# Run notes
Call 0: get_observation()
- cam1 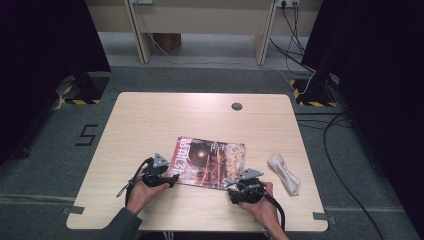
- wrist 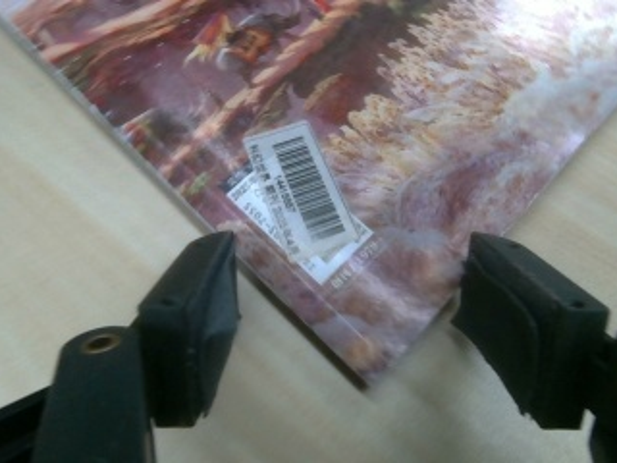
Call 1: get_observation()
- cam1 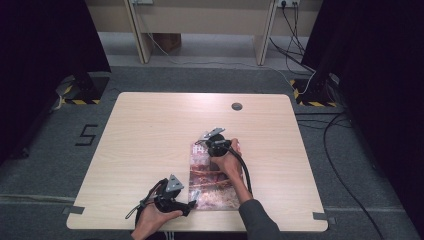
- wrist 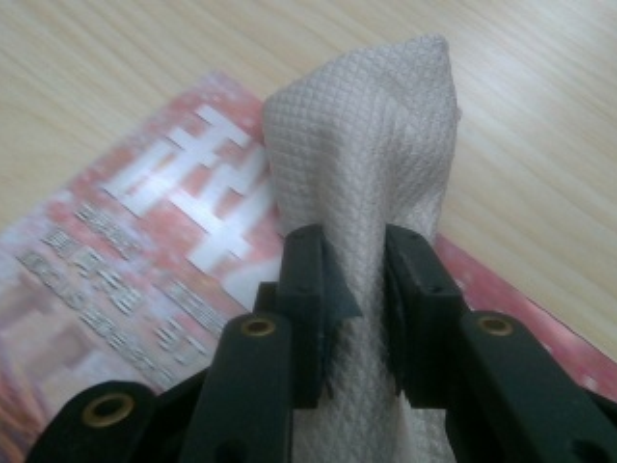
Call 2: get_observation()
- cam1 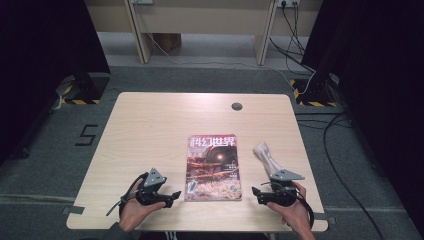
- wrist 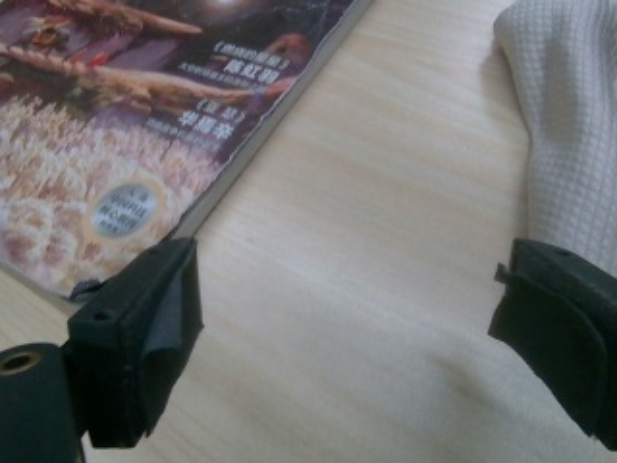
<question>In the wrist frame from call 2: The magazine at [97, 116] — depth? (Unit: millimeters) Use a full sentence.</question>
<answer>The range from the camera to the magazine at [97, 116] is 177 millimetres.</answer>
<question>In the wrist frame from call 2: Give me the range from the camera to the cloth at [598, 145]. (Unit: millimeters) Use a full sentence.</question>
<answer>The picture puts the cloth at [598, 145] at a depth of 130 millimetres.</answer>
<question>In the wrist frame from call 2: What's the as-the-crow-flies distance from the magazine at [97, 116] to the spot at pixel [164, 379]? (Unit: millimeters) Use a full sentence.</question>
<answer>Taking depth into account, the magazine at [97, 116] and the spot at pixel [164, 379] are 141 millimetres apart.</answer>
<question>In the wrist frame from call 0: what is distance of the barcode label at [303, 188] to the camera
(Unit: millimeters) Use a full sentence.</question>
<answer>The distance between the camera and the barcode label at [303, 188] comes out to 115 millimetres.</answer>
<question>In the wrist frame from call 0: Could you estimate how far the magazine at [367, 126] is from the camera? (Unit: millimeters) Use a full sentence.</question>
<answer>The distance between the lens and the magazine at [367, 126] is 123 millimetres.</answer>
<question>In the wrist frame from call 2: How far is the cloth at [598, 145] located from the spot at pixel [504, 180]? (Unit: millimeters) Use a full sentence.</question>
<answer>A straight line from the cloth at [598, 145] to the spot at pixel [504, 180] would be 31 millimetres long.</answer>
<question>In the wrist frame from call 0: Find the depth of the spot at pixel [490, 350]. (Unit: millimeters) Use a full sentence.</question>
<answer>Relative to the camera, the spot at pixel [490, 350] sits at a depth of 79 millimetres.</answer>
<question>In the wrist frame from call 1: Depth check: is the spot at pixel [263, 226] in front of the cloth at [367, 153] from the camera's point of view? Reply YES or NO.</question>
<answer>NO</answer>
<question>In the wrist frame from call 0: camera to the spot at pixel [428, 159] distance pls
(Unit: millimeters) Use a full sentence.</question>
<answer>The distance between the camera and the spot at pixel [428, 159] comes out to 120 millimetres.</answer>
